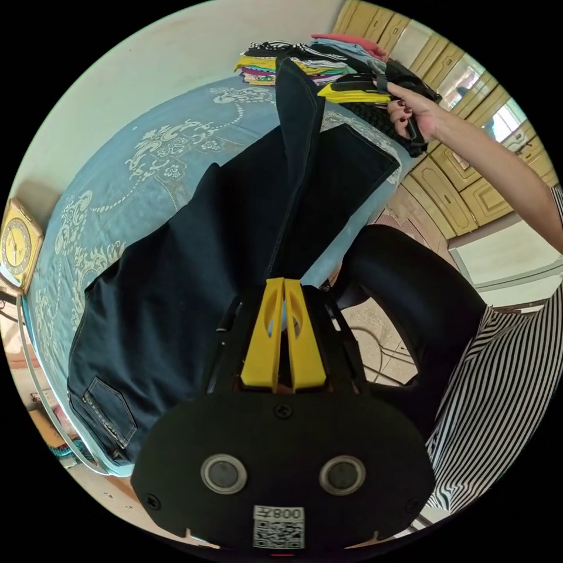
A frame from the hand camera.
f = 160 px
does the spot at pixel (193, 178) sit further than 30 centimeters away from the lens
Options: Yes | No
Yes
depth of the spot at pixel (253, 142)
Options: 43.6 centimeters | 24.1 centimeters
43.6 centimeters
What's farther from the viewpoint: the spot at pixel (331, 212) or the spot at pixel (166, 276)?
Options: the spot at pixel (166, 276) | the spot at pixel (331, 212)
the spot at pixel (331, 212)
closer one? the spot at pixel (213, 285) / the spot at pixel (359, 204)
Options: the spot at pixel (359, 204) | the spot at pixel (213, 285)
the spot at pixel (213, 285)
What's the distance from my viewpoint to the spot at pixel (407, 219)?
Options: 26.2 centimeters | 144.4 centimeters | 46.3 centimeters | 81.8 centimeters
144.4 centimeters
